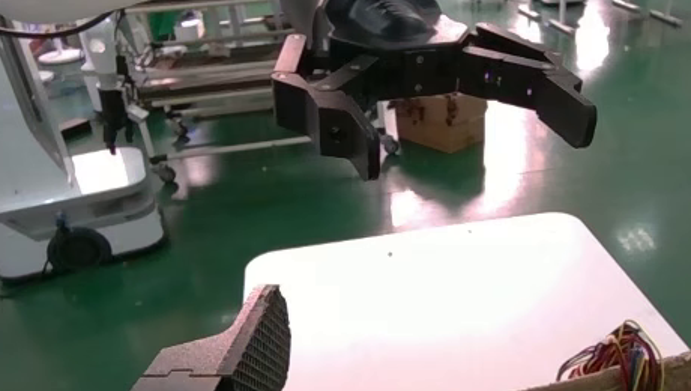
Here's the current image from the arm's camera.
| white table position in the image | (442, 298) |
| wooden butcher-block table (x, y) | Can't see any wooden butcher-block table |
